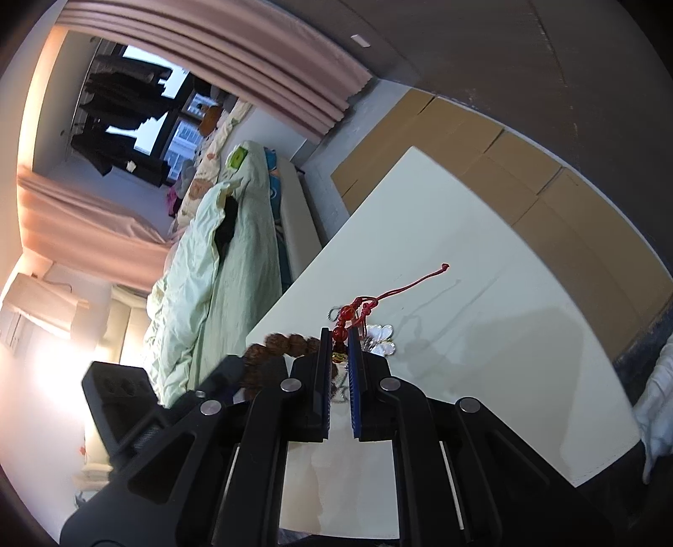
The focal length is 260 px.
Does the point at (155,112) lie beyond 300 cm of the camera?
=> No.
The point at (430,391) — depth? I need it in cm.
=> 18.8 cm.
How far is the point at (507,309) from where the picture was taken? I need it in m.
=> 0.159 m.
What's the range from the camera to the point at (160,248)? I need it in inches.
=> 71.7 in.
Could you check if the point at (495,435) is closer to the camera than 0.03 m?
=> No.
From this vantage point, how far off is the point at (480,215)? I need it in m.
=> 0.197 m.
